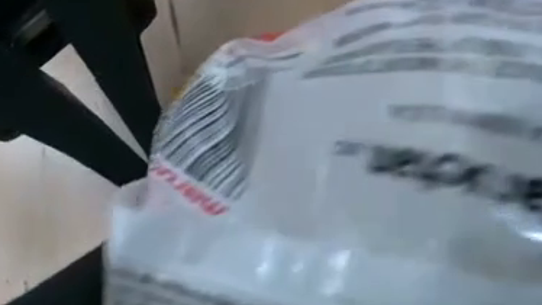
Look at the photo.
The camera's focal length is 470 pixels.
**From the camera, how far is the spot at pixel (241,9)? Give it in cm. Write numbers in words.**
sixteen centimetres

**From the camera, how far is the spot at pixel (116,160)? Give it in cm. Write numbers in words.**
fifteen centimetres

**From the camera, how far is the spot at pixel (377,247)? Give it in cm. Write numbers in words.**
seven centimetres

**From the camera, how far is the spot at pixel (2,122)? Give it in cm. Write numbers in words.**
thirteen centimetres

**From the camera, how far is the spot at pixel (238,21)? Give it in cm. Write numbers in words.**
sixteen centimetres

